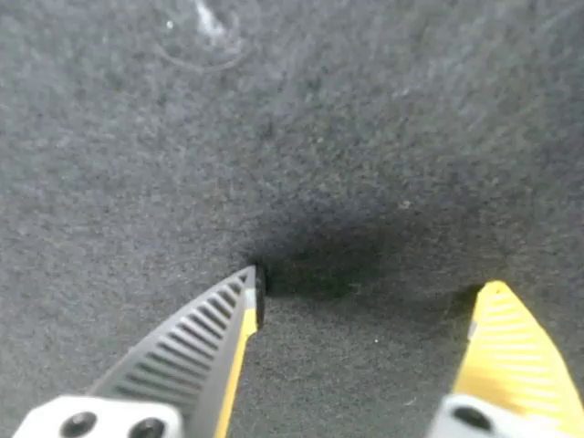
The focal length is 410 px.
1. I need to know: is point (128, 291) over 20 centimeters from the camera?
No.
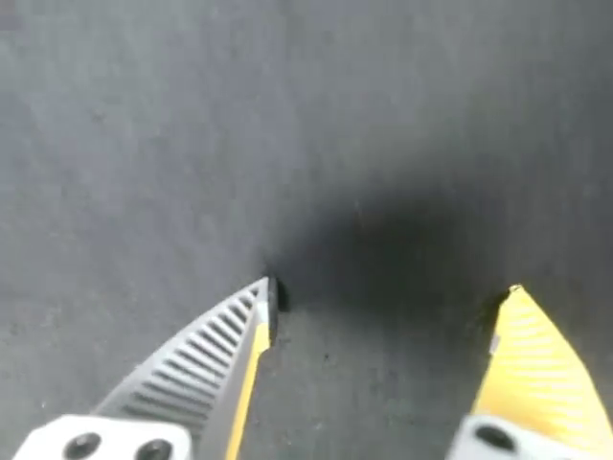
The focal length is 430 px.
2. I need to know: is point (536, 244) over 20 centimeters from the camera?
No.
